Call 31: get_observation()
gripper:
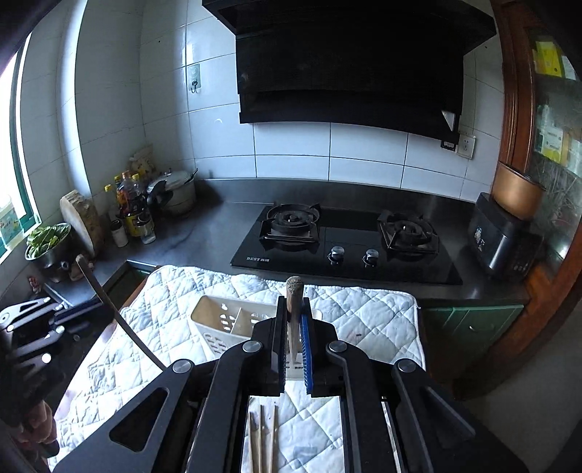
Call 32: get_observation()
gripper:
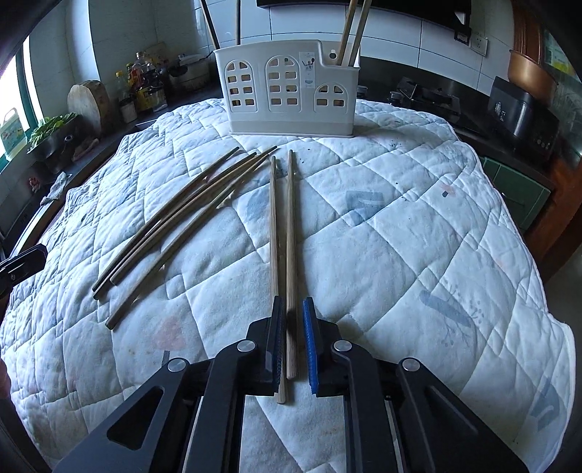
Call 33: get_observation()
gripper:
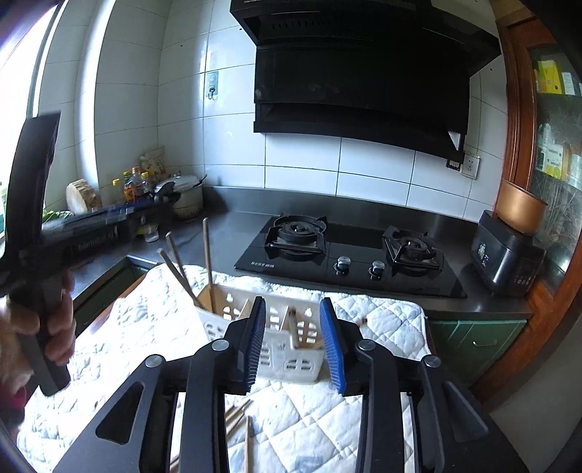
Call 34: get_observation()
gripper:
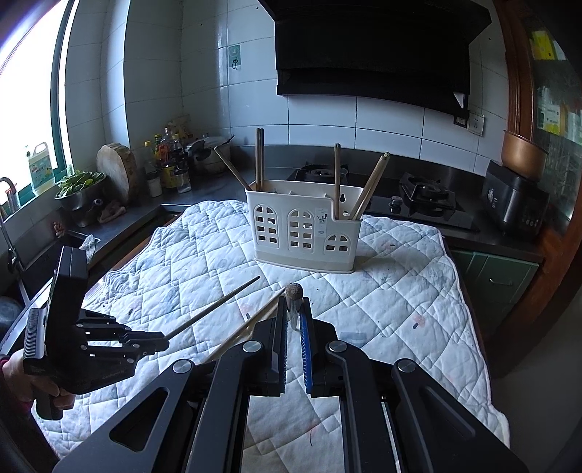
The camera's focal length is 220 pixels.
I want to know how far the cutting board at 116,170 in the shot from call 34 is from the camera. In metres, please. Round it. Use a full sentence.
From where the picture was taken, the cutting board at 116,170 in the shot from call 34 is about 0.68 m away.
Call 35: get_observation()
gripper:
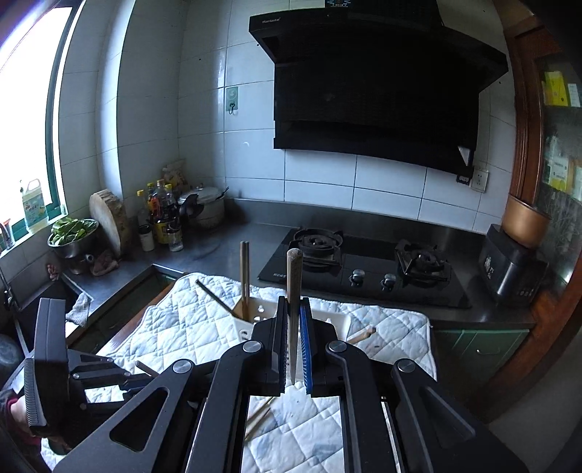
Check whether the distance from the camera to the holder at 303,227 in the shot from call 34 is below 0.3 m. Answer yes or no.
No.
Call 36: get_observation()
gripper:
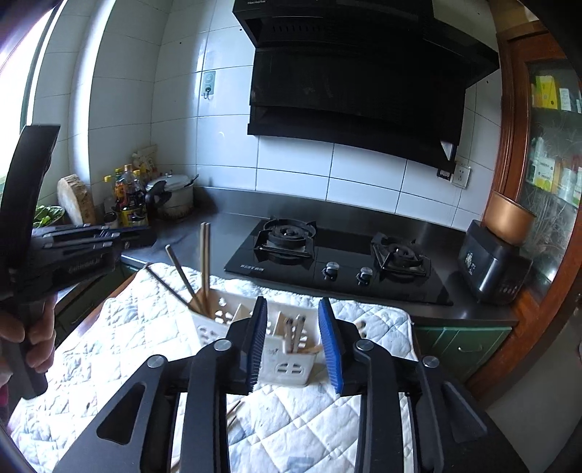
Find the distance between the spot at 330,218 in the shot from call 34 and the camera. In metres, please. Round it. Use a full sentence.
The distance from the camera to the spot at 330,218 in the shot from call 34 is 0.34 m.
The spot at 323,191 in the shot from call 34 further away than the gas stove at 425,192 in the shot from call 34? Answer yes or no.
No.
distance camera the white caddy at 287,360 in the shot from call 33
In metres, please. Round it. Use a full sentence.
The z-distance from the camera to the white caddy at 287,360 in the shot from call 33 is 0.29 m.
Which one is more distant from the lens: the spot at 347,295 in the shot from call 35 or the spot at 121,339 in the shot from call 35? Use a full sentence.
Between the spot at 347,295 in the shot from call 35 and the spot at 121,339 in the shot from call 35, the greater distance from the camera belongs to the spot at 347,295 in the shot from call 35.
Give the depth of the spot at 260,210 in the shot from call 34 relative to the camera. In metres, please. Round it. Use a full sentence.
The distance from the camera to the spot at 260,210 in the shot from call 34 comes out to 0.37 m.
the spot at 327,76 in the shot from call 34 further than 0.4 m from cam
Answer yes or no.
Yes.
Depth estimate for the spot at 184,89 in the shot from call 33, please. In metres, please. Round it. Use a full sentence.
The distance between the lens and the spot at 184,89 in the shot from call 33 is 0.84 m.
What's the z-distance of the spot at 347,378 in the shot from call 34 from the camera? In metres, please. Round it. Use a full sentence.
The depth at the spot at 347,378 in the shot from call 34 is 0.06 m.
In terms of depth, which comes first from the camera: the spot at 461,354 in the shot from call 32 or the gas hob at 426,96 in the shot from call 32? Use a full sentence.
In the comparison between the spot at 461,354 in the shot from call 32 and the gas hob at 426,96 in the shot from call 32, the closer to the camera is the spot at 461,354 in the shot from call 32.
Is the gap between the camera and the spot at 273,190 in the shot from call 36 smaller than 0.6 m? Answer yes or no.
No.
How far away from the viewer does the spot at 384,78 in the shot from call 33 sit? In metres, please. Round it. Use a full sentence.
The camera sees the spot at 384,78 in the shot from call 33 at a depth of 0.60 m.
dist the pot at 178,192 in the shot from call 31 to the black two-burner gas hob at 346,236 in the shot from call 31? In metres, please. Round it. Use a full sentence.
The vector from the pot at 178,192 in the shot from call 31 to the black two-burner gas hob at 346,236 in the shot from call 31 has a length of 0.73 m.
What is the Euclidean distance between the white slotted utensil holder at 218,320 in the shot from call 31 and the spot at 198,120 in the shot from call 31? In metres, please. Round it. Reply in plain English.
Straight-line distance, the white slotted utensil holder at 218,320 in the shot from call 31 to the spot at 198,120 in the shot from call 31: 0.93 m.
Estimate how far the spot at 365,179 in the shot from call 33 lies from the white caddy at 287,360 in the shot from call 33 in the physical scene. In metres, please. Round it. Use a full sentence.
The distance from the white caddy at 287,360 in the shot from call 33 to the spot at 365,179 in the shot from call 33 is 0.82 m.
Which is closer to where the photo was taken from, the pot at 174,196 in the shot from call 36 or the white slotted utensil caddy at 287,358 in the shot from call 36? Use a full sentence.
Between the pot at 174,196 in the shot from call 36 and the white slotted utensil caddy at 287,358 in the shot from call 36, the one more in the foreground is the white slotted utensil caddy.
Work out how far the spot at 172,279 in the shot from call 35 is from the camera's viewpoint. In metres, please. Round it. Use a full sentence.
Measured from the camera, the spot at 172,279 in the shot from call 35 is 0.77 m away.
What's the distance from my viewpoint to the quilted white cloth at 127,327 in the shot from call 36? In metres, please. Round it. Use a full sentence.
The depth at the quilted white cloth at 127,327 in the shot from call 36 is 0.37 m.
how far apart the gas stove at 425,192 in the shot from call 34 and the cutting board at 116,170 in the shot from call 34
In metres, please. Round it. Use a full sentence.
distance from the gas stove at 425,192 in the shot from call 34 to the cutting board at 116,170 in the shot from call 34 is roughly 1.23 m
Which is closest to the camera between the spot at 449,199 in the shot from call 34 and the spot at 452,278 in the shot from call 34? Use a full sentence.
Looking at the spot at 449,199 in the shot from call 34 and the spot at 452,278 in the shot from call 34, the camera sits closer to the spot at 452,278 in the shot from call 34.
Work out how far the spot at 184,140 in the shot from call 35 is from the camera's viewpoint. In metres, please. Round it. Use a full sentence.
Looking through the camera, the spot at 184,140 in the shot from call 35 is about 1.07 m away.
